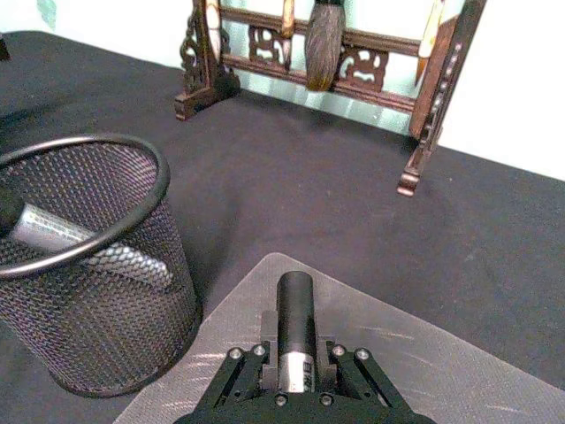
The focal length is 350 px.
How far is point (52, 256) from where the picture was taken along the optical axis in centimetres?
10.6

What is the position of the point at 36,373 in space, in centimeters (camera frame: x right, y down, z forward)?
(-12.4, 8.2, 17.4)

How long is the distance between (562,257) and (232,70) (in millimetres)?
374

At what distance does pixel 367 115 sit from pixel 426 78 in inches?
4.49

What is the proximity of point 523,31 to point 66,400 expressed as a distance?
38.9cm

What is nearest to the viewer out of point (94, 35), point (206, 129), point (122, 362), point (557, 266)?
point (122, 362)

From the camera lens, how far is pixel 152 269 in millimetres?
142

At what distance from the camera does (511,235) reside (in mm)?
257

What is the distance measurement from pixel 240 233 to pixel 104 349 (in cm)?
12.5

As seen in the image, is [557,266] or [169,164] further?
[169,164]

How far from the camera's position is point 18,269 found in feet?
0.338

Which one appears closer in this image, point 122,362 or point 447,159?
point 122,362

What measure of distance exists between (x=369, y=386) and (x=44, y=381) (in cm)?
15.9

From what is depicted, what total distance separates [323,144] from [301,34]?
10.2cm

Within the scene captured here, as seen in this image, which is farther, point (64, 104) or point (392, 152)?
point (64, 104)

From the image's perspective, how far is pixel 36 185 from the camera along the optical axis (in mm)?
166

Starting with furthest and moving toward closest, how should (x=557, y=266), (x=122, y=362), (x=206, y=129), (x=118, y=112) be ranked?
1. (x=118, y=112)
2. (x=206, y=129)
3. (x=557, y=266)
4. (x=122, y=362)

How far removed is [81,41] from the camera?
23.85 inches

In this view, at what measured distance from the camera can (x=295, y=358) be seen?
14.2cm

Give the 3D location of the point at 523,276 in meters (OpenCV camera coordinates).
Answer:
(0.158, 0.042, 0.227)

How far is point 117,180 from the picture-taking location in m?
0.180

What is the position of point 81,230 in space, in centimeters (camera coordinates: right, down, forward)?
(-9.0, 0.8, 15.4)

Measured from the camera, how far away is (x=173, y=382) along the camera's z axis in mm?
172
